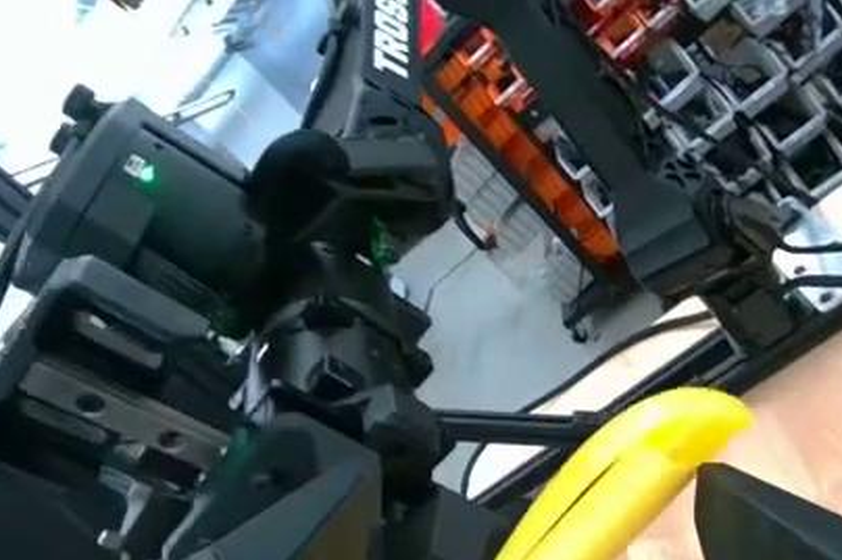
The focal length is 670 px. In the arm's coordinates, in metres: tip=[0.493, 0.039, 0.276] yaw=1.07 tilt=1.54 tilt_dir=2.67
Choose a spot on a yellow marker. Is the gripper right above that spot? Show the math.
Yellow marker: pixel (595, 525)
Going straight down, the gripper lands at: (558, 515)
Gap right in the image ≈ 0.005 m
Gap up in the image ≈ -0.004 m
Image right, in the arm's axes = (cos(yaw), sin(yaw)) = (cos(1.07), sin(1.07)) = (0.480, 0.877)
Image up, in the arm's axes = (-sin(yaw), cos(yaw)) = (-0.877, 0.480)
Move = gap right × image right + gap up × image up = 0.005 × (0.480, 0.877) + (-0.004) × (-0.877, 0.480) = (0.006, 0.002) m
Goal = tip + move = (0.493, 0.039) + (0.006, 0.002) = (0.499, 0.041) m
Length of the move = √(0.006² + 0.002²) = 0.006 m
Lined up (within 0.02 m)? 0.006 < 0.02, so yes
